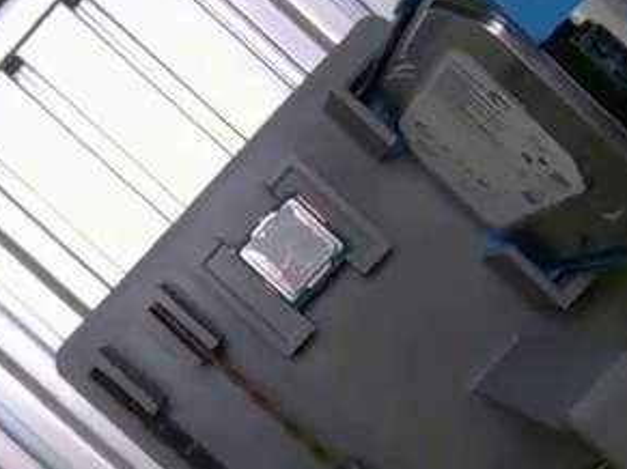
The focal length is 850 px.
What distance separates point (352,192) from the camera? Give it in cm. 36.6 centimeters
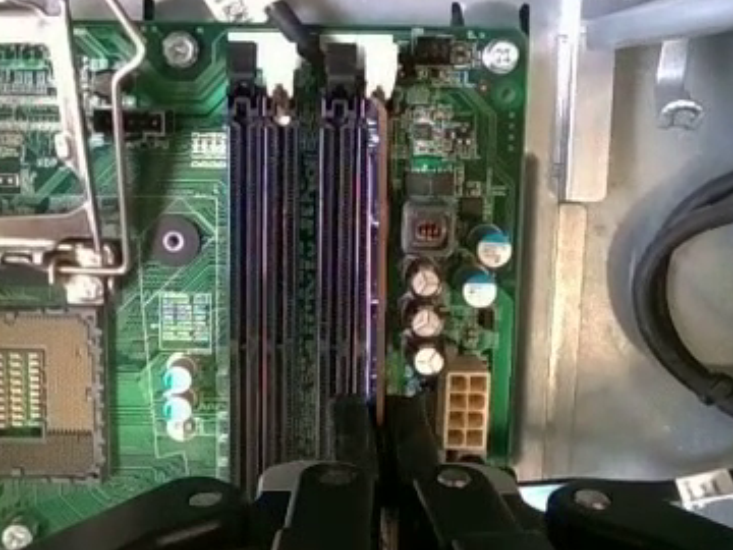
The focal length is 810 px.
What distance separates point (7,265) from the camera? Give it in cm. 17.8 centimeters
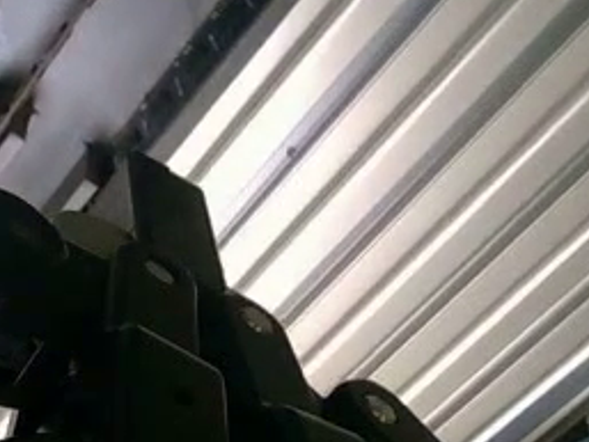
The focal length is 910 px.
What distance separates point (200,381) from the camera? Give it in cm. 9.5 centimeters
